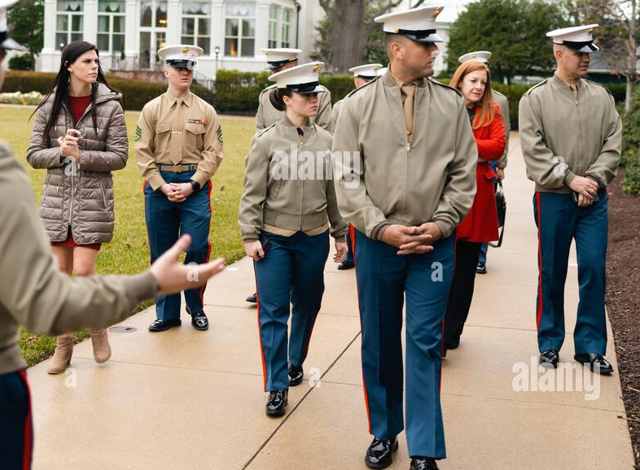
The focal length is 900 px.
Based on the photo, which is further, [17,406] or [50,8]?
[50,8]

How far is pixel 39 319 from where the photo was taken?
2.24 metres

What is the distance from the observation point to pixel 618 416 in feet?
17.6

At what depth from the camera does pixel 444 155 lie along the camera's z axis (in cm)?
434

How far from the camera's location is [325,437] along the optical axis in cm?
498

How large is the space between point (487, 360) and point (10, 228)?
4834 mm

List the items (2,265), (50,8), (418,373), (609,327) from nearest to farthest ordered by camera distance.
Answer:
1. (2,265)
2. (418,373)
3. (609,327)
4. (50,8)

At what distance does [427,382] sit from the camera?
4.27 m

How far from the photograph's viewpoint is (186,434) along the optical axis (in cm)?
494

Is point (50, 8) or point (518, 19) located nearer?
point (518, 19)

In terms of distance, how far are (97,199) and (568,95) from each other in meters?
3.28

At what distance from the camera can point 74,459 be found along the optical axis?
4551 millimetres

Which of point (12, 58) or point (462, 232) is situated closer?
point (462, 232)

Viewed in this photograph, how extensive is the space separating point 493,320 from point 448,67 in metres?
38.9

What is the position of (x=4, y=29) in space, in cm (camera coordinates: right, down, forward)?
(-86, -56, 242)

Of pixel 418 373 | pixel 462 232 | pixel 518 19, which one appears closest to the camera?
pixel 418 373

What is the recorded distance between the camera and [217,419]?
5.19 m

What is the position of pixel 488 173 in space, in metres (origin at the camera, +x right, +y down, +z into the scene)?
(1.25, -0.46, 6.63)

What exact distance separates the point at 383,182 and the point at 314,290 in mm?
1324

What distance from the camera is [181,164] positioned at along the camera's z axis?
271 inches

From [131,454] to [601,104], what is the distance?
12.7 feet

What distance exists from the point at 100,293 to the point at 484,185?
4.46 metres

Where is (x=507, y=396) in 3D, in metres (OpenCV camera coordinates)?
(1.19, 1.03, 5.75)
